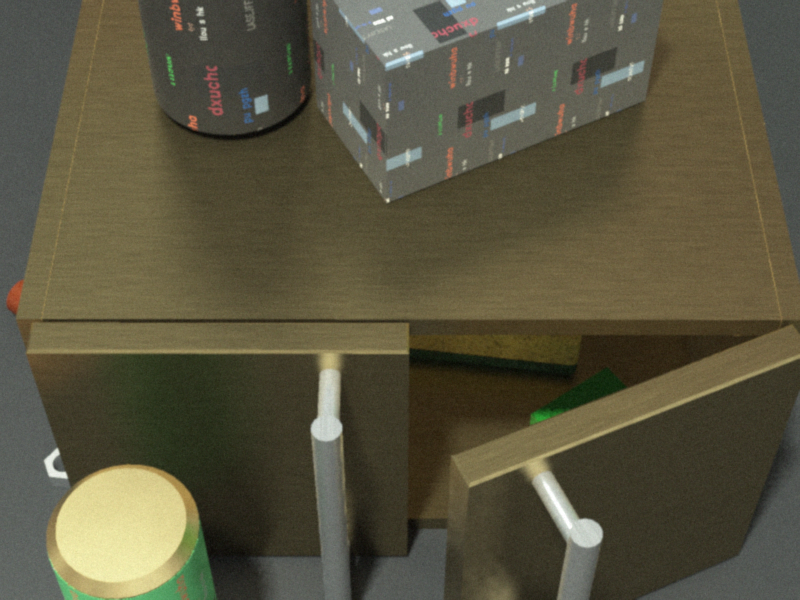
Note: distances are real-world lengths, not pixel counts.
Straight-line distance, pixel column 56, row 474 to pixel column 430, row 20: 28.1cm.
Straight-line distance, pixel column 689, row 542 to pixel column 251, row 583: 19.0cm.
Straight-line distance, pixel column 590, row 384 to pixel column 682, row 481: 12.1cm.
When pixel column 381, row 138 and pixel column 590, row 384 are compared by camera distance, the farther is pixel column 590, row 384.
